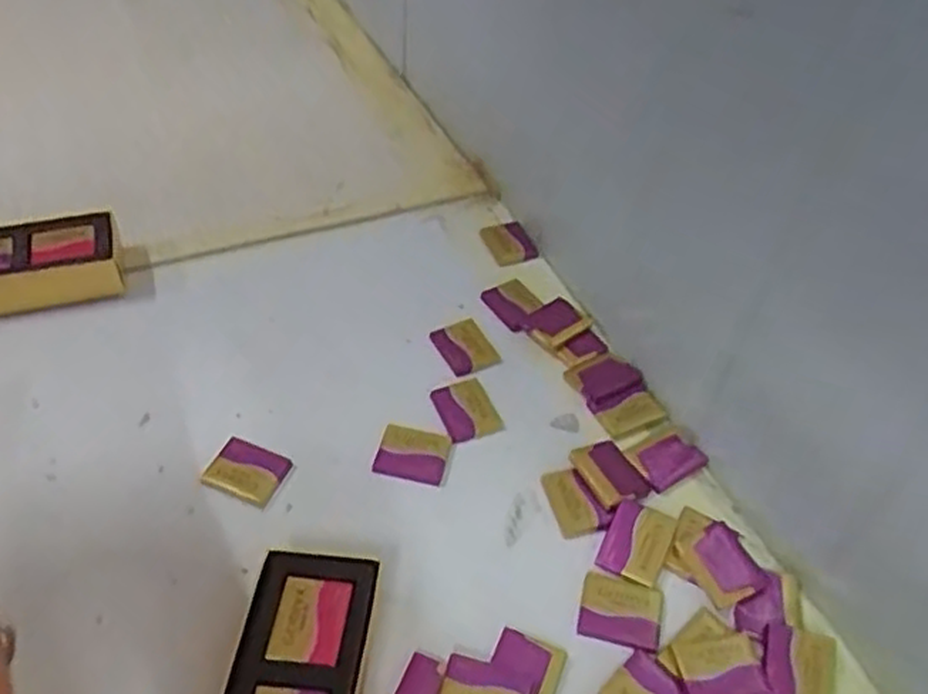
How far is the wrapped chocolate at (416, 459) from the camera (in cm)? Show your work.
Endpoints: (378, 447), (447, 462)
True size: about 4.1 cm
Size in the image = sqrt((447 - 378)^2 + (462 - 447)^2) = 71 px
Focal length: about 790 px
Distance from the camera = focal length * true size / size in the image = 790 * 4.1 / 71 = 45.6 cm
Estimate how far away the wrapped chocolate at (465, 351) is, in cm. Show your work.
Endpoints: (429, 334), (500, 361)
True size: about 5.0 cm
Size in the image = sqrt((500 - 429)^2 + (361 - 334)^2) = 76 px
Distance from the camera = focal length * true size / size in the image = 790 * 5.0 / 76 = 52.0 cm
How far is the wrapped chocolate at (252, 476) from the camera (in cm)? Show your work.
Endpoints: (214, 457), (280, 485)
True size: about 4.0 cm
Size in the image = sqrt((280 - 214)^2 + (485 - 457)^2) = 72 px
Distance from the camera = focal length * true size / size in the image = 790 * 4.0 / 72 = 43.9 cm
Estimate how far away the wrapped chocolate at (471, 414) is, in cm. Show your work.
Endpoints: (453, 383), (480, 438)
True size: about 3.7 cm
Size in the image = sqrt((480 - 453)^2 + (438 - 383)^2) = 61 px
Distance from the camera = focal length * true size / size in the image = 790 * 3.7 / 61 = 47.9 cm
